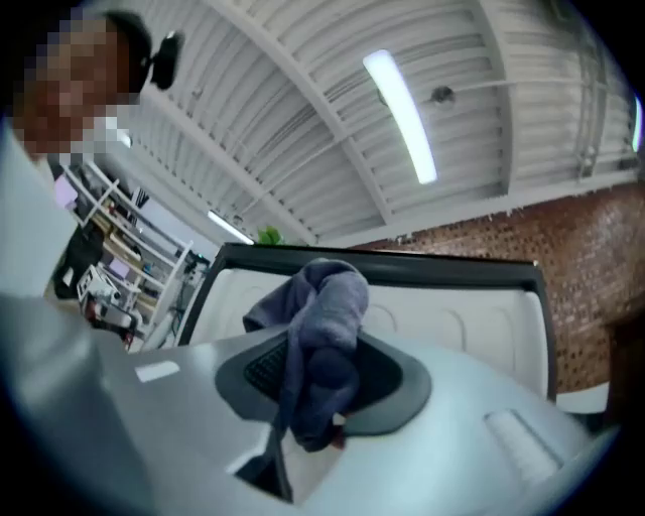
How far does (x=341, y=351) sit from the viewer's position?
0.271 ft

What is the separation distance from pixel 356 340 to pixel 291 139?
6.684 ft

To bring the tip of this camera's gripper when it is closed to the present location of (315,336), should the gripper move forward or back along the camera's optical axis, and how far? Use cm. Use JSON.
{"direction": "back", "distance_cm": 2.2}

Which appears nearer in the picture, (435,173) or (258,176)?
(435,173)

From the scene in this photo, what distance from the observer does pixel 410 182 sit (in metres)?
1.655

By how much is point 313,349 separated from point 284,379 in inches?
1.31

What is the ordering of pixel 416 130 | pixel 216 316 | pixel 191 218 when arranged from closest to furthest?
1. pixel 216 316
2. pixel 416 130
3. pixel 191 218

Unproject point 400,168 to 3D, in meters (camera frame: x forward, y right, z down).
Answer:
(1.547, 0.910, -0.984)

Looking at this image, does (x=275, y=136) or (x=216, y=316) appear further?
(x=275, y=136)

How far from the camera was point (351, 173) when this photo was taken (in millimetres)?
1774

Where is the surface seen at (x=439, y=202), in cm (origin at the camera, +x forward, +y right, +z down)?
(171.6, 159.0, -68.2)

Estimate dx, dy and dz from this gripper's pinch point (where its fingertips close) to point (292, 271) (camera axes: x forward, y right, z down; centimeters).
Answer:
(6.1, -2.8, -3.1)

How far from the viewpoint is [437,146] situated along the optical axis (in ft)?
3.907

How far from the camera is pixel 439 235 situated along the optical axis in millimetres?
1516

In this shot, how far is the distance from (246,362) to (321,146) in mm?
1963

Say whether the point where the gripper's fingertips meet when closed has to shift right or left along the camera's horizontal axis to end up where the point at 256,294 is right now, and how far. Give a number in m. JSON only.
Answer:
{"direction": "left", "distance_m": 0.069}

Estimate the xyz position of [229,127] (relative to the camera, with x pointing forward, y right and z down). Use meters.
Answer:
(1.430, -1.220, -1.609)

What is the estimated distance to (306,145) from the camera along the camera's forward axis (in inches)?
61.78

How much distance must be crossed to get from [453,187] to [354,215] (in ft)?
4.829

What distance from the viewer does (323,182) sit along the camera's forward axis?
1.977m

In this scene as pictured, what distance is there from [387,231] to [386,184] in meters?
0.635

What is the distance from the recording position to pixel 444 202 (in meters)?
1.665

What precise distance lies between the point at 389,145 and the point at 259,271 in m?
1.848

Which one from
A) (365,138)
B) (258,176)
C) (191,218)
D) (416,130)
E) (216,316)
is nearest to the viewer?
(216,316)

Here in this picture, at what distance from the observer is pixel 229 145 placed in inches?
65.58

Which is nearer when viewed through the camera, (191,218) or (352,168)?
(352,168)

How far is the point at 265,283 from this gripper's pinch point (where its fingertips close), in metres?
0.086
